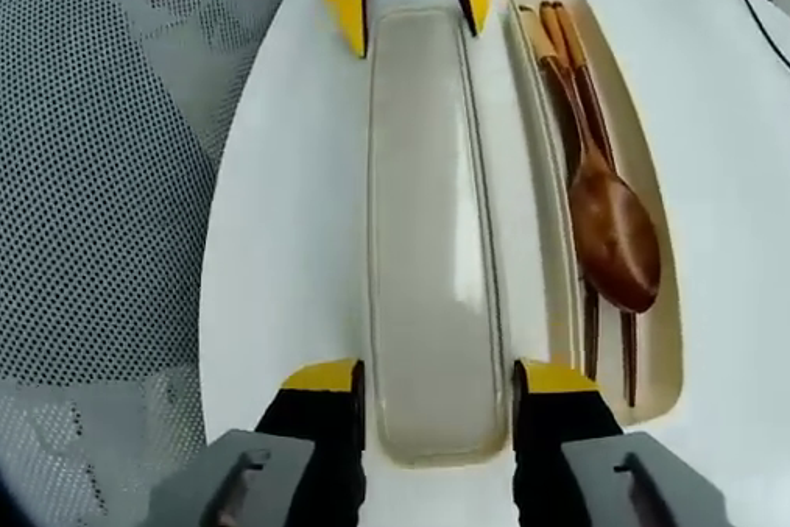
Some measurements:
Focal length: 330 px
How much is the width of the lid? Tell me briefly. The lid: about 50mm.
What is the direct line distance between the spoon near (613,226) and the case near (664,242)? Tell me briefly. roughly 29mm
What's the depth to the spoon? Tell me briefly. I'd say 113mm.
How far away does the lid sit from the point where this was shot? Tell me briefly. Maybe 134mm.
